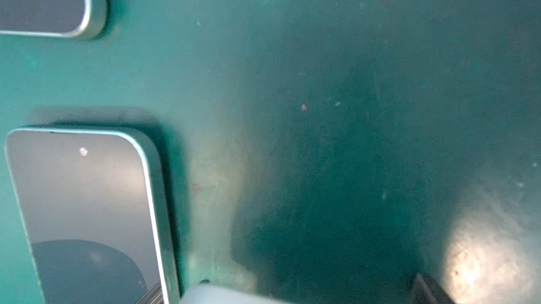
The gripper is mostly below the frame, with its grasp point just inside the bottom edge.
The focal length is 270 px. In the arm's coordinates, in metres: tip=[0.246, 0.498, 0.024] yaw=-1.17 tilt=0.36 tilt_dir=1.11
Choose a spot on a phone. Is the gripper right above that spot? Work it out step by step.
Phone: at (87, 175)
Spot straight below the gripper: (312, 273)
Gap right in the picture ≈ -0.090 m
Gap up in the picture ≈ 0.035 m
Picture right, in the arm's axes = (cos(yaw), sin(yaw)) = (cos(-1.17), sin(-1.17)) = (0.390, -0.921)
Picture up, in the arm's axes = (-sin(yaw), cos(yaw)) = (0.921, 0.390)
Move = gap right · picture right + gap up · picture up = -0.090 · (0.390, -0.921) + 0.035 · (0.921, 0.390) = (-0.003, 0.097) m
New position = tip + move = (0.246, 0.498) + (-0.003, 0.097) = (0.243, 0.595) m
Length of the move = √((-0.003)² + 0.097²) = 0.097 m
Lined up (within 0.02 m)? 0.097 ≥ 0.02, so no
